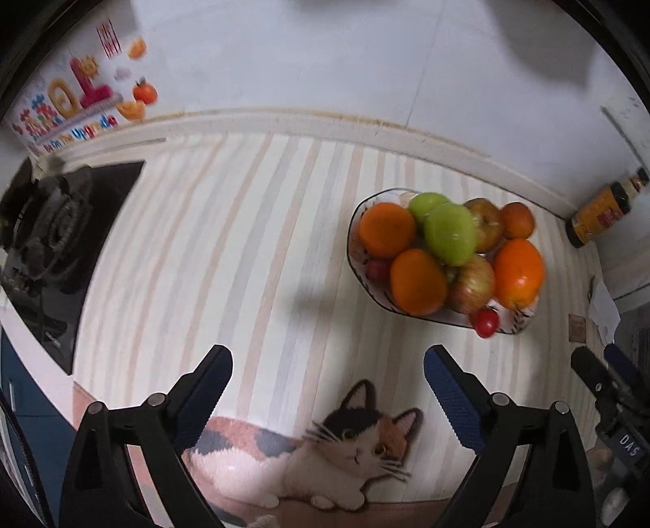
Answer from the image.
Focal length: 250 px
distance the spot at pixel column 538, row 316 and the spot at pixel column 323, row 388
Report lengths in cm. 32.1
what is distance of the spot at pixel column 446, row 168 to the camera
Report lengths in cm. 33.8
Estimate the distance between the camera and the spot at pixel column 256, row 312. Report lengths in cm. 25.9
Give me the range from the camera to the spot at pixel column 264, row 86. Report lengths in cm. 27.0
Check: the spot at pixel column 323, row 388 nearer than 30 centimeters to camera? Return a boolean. true
